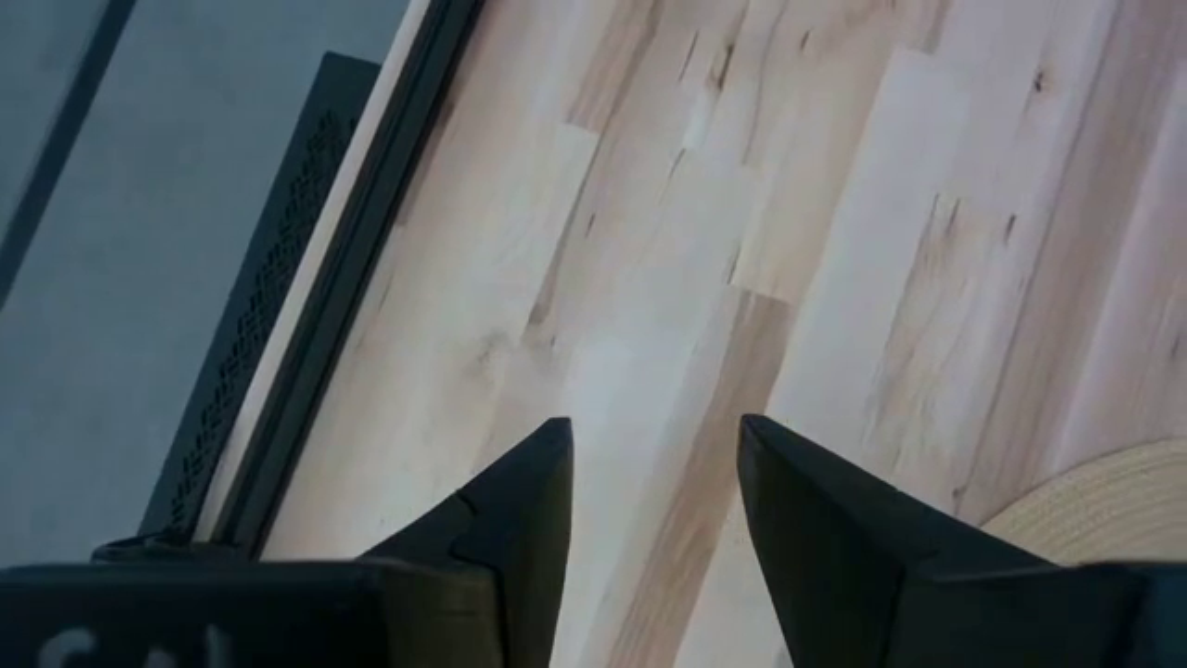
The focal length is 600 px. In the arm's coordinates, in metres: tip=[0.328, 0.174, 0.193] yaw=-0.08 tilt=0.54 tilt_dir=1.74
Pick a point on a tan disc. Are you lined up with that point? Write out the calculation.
Tan disc: pixel (1106, 513)
Where the gripper would land: (678, 447)
Gap right in the image ≈ 0.194 m
Gap up in the image ≈ -0.031 m
Image right, in the arm's axes = (cos(yaw), sin(yaw)) = (cos(-0.08), sin(-0.08)) = (0.997, -0.080)
Image up, in the arm's axes = (-sin(yaw), cos(yaw)) = (0.080, 0.997)
Move = gap right × image right + gap up × image up = 0.194 × (0.997, -0.080) + (-0.031) × (0.080, 0.997) = (0.191, -0.046) m
Goal = tip + move = (0.328, 0.174) + (0.191, -0.046) = (0.519, 0.128) m
Distance to move = √(0.191² + (-0.046)²) = 0.196 m
Lined up (within 0.02 m)? 0.196 ≥ 0.02, so no
